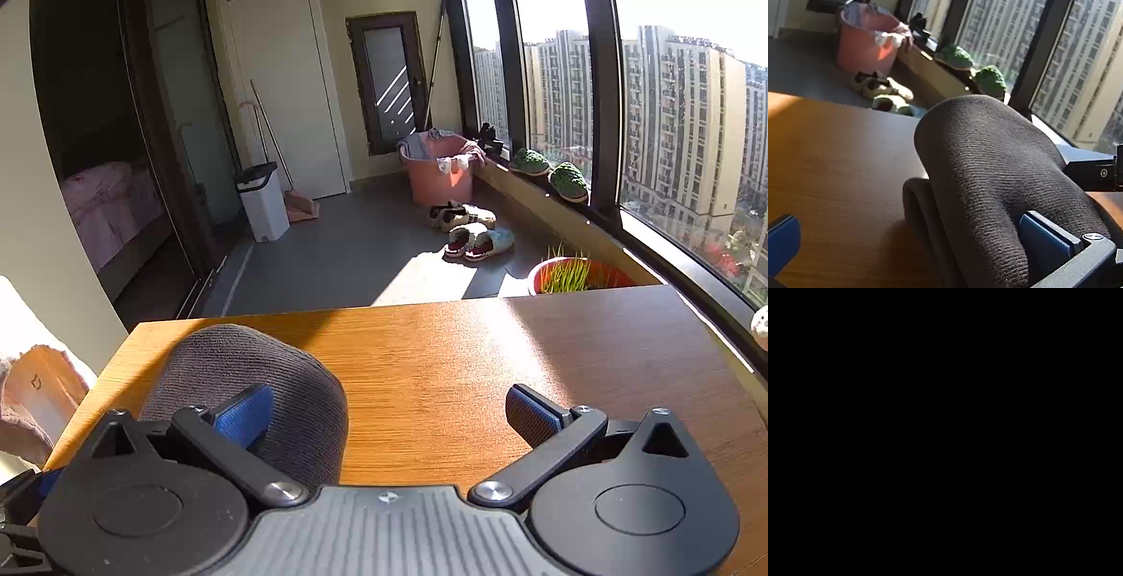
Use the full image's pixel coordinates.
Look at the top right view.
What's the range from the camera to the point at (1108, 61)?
Approximately 1.202m.

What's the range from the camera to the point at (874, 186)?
Approximately 0.224m.

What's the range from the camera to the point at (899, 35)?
Approximately 2.001m.

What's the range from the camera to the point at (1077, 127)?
Approximately 1.335m.

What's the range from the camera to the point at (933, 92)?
Approximately 1.904m.

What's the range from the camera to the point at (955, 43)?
Approximately 1.975m.

